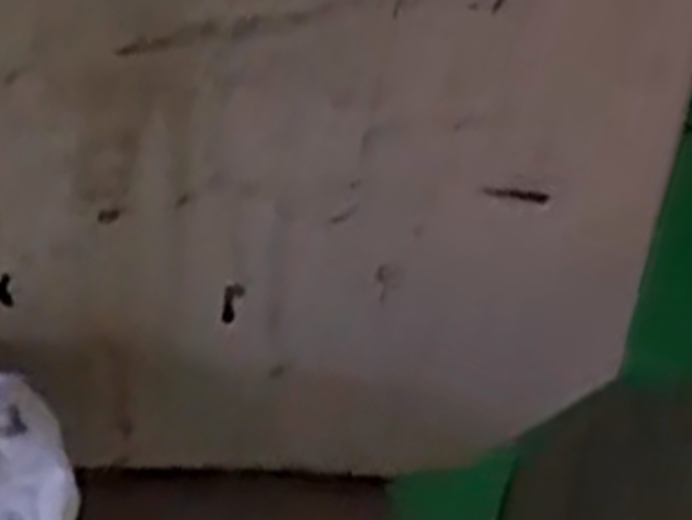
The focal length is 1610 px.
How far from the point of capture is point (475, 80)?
0.921 ft

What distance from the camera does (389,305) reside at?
311 millimetres

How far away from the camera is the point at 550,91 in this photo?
283 mm

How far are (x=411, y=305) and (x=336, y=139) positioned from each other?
0.04m

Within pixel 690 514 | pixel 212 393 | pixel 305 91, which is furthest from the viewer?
pixel 690 514

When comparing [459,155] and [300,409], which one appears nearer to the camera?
[459,155]

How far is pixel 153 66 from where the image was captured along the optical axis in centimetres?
27.5

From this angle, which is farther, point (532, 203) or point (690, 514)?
point (690, 514)

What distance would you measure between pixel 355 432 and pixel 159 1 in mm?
108

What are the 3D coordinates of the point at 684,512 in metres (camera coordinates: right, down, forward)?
(0.264, 0.197, 1.257)

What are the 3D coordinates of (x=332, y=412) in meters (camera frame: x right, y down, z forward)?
(-0.003, 0.031, 0.329)

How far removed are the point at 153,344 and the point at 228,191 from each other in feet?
0.14

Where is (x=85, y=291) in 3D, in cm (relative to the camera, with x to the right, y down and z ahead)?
(-5.0, 0.6, 30.5)

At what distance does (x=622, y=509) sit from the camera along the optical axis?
4.110ft

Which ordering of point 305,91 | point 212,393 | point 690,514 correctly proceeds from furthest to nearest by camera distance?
point 690,514
point 212,393
point 305,91

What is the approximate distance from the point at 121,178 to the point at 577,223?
0.277 ft

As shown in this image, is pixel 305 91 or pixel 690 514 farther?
pixel 690 514

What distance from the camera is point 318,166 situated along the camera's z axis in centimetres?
28.8

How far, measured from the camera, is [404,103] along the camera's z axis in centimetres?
28.3

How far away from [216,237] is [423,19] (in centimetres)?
5.7

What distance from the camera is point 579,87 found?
0.28 meters

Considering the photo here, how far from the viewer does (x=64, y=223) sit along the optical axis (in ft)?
0.96

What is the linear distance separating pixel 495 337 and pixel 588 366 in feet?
0.07
